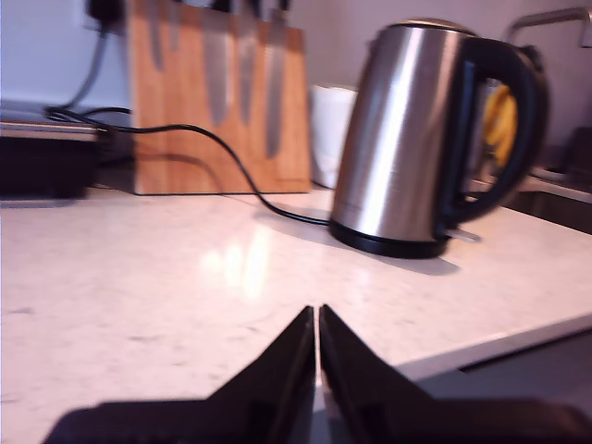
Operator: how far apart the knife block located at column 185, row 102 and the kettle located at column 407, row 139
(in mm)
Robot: 353 mm
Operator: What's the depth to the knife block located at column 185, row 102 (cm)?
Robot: 61.9 cm
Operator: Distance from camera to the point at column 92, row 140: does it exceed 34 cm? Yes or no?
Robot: yes
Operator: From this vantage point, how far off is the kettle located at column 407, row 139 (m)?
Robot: 0.429 m
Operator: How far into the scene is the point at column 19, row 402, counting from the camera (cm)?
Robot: 20.3 cm
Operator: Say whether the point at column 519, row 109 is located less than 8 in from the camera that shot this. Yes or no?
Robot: no
